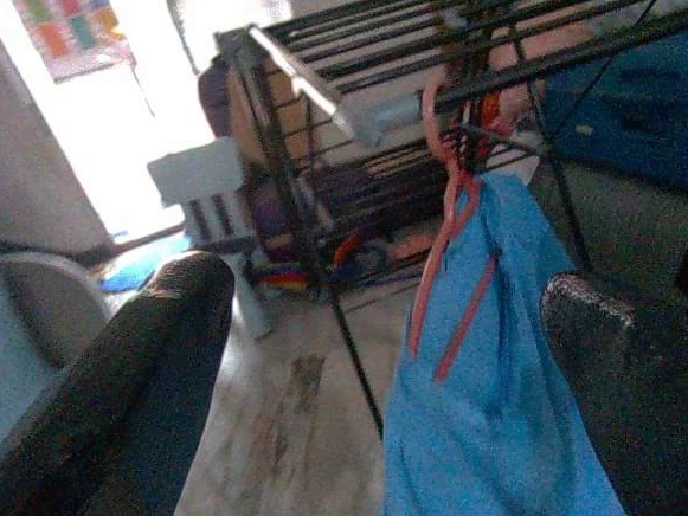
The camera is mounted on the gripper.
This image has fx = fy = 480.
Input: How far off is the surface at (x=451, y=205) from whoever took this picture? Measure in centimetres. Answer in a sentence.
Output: In this image, the depth of the surface at (x=451, y=205) is roughly 39.5 cm.
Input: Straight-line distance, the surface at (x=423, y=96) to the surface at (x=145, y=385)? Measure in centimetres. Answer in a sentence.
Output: As the crow flies, the surface at (x=423, y=96) to the surface at (x=145, y=385) is 30.6 cm.
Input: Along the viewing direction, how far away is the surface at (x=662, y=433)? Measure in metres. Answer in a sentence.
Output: The depth of the surface at (x=662, y=433) is 0.067 m.
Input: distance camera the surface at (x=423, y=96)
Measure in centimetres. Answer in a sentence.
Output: Measured from the camera, the surface at (x=423, y=96) is 33.0 cm away.
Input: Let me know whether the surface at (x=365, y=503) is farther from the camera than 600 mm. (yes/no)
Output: Yes.
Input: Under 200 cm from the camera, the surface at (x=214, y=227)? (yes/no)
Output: Yes.
